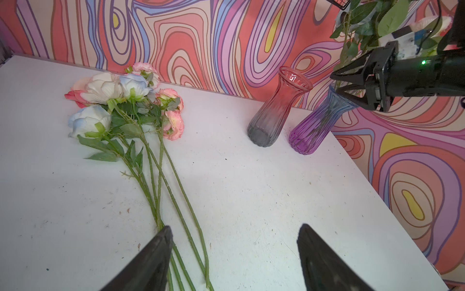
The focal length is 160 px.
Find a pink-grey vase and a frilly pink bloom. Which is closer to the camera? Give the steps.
Pink-grey vase: at (267, 122), depth ≈ 48.6 cm
Frilly pink bloom: at (173, 129), depth ≈ 40.5 cm
Depths: 40.5 < 48.6
Closer: frilly pink bloom
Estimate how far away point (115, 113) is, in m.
0.375
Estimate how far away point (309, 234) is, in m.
0.084
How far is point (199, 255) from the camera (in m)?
0.295
